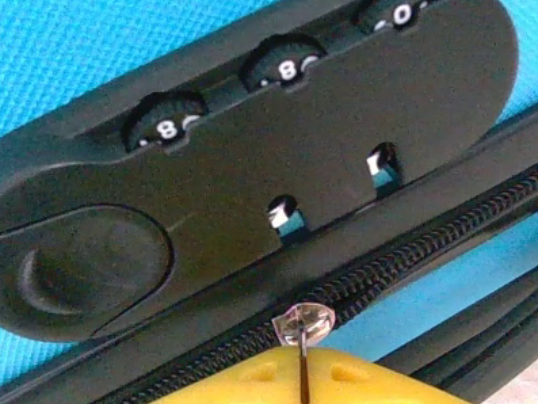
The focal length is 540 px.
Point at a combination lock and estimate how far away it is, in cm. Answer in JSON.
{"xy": [243, 149], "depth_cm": 6.9}
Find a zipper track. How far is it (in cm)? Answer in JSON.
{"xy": [512, 199], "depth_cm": 10.4}
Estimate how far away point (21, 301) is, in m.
0.068
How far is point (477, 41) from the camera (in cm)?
7.4
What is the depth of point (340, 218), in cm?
8.7
